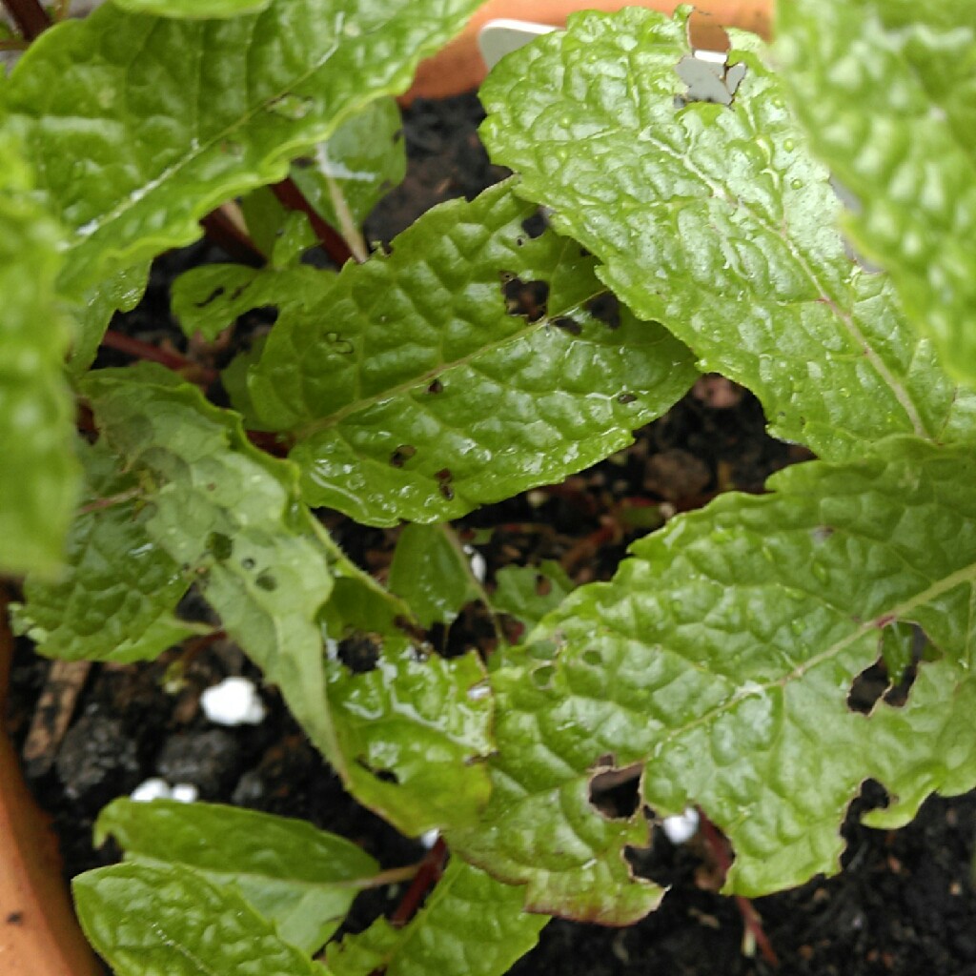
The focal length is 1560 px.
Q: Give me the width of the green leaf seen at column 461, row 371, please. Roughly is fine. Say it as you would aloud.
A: thirty-one millimetres
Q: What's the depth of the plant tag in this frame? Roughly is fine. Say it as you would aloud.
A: two hundred three millimetres
